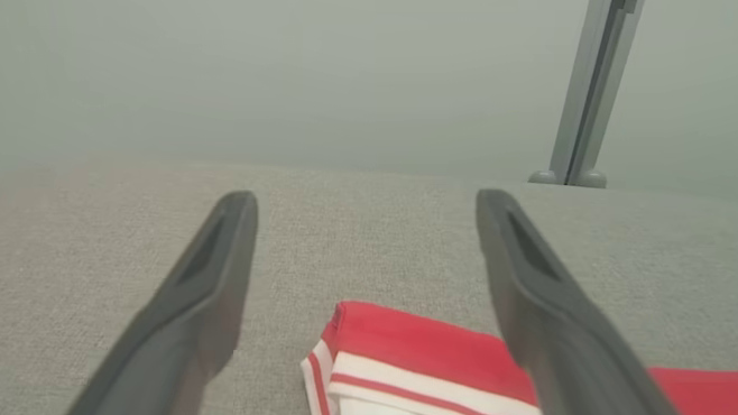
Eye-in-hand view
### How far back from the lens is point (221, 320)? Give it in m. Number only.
0.082

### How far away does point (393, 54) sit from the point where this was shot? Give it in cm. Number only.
69.4

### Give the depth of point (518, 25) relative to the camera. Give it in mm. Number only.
679

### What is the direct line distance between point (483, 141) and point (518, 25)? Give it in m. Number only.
0.162

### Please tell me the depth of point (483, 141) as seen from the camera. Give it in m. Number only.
0.751

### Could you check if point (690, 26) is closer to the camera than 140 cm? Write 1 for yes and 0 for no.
1

